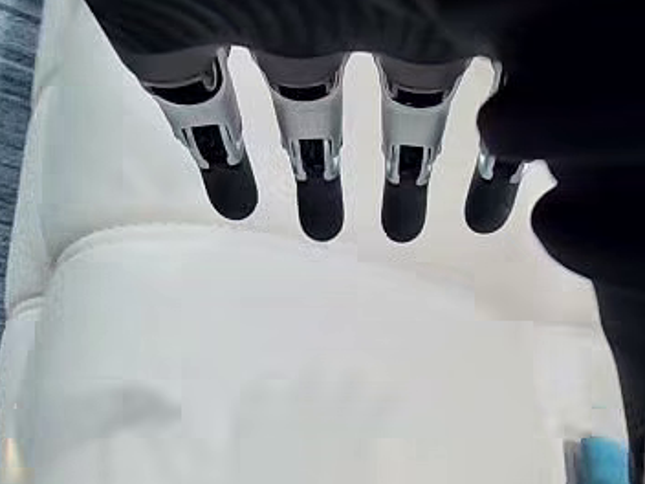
Am I right that point [416, 472] is closer to the camera than point [257, 0], or not? (yes/no) -> No
Am I right that point [143, 79] is closer to the camera than point [446, 2], or not? (yes/no) -> No
Am I right that point [601, 279] is closer to the camera than point [316, 2], or not? (yes/no) -> Yes
Point [404, 116] is how far from the camera (cm)? Number only. -> 15.1
Judging from the image, how far is point [416, 472] from point [404, 116] (cm)? Number only. -> 25.6
